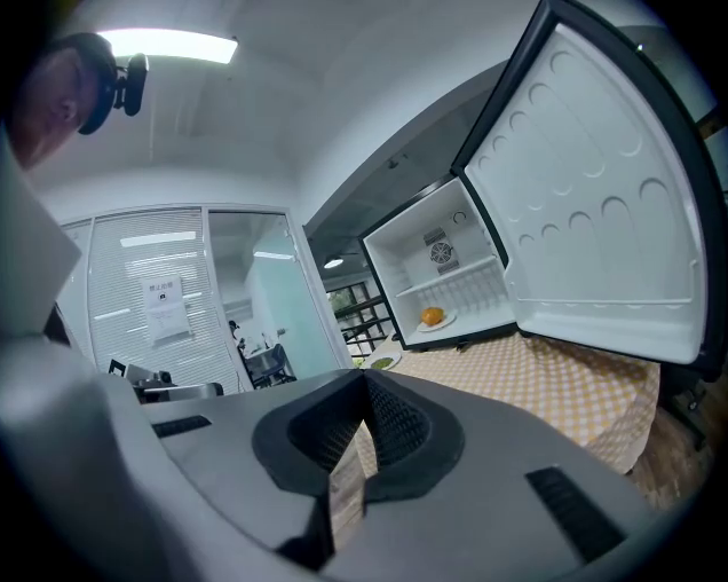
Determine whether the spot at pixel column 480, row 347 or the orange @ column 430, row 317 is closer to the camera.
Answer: spot at pixel column 480, row 347
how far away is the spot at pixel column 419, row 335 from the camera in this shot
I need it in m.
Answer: 0.62
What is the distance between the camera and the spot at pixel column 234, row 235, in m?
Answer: 1.67
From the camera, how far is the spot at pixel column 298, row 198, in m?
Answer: 2.08
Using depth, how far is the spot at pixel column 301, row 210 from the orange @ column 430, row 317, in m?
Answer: 2.13
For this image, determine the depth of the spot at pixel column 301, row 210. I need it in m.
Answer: 2.06
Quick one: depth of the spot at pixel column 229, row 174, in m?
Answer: 1.52
